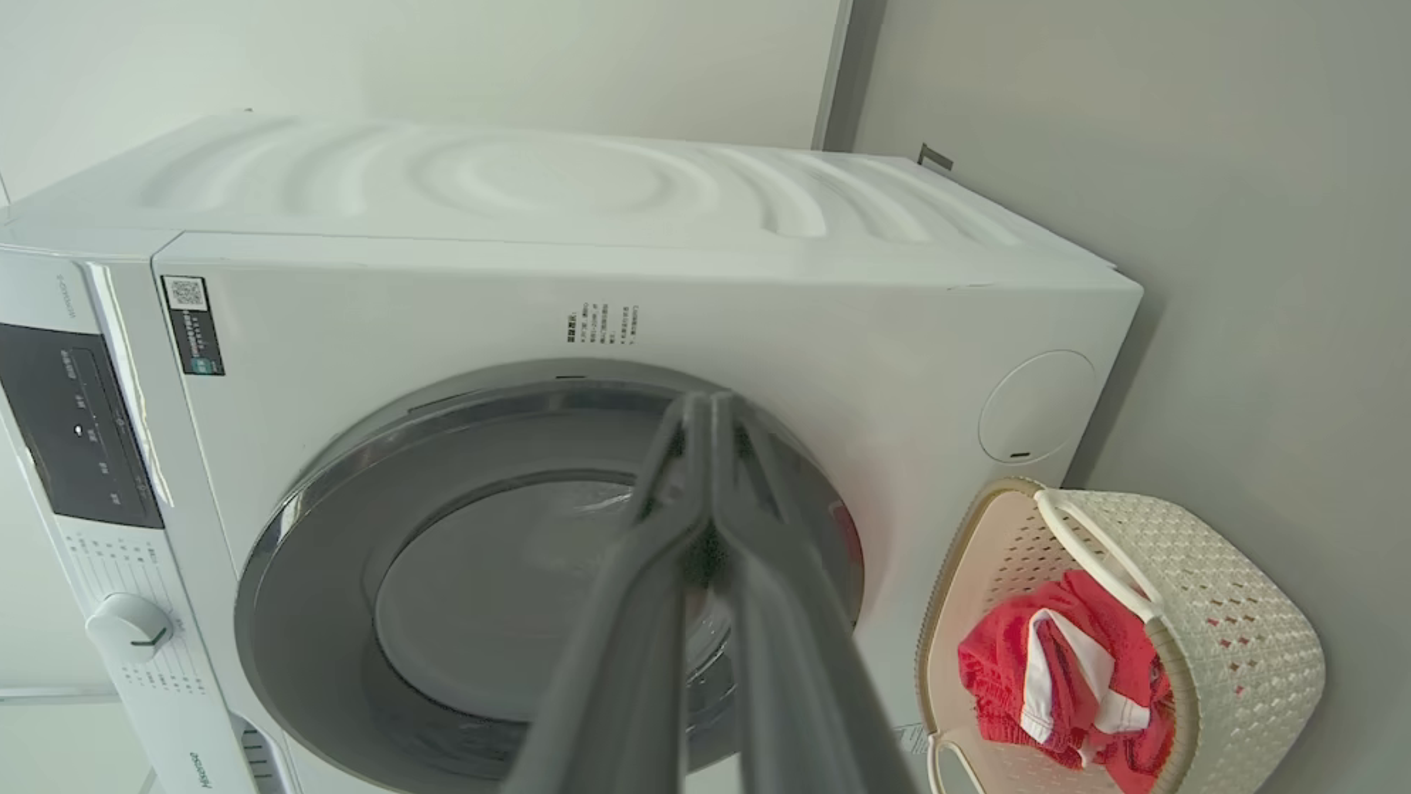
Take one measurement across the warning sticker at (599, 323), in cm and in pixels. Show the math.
Actual size ≈ 4.5 cm
Endpoints: (567, 323), (639, 323)
Size in pixels = 639 − 567 = 72 px
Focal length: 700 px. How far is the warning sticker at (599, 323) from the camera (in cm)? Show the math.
Distance from the camera = focal length × actual size / size in pixels = 700 × 4.5 / 72 = 43.8 cm
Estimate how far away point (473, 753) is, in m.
0.610
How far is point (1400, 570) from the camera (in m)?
0.378
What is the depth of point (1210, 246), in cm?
47.5
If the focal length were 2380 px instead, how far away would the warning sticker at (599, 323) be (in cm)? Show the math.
Distance from the camera = focal length × actual size / size in pixels = 2380 × 4.5 / 72 = 148.8 cm
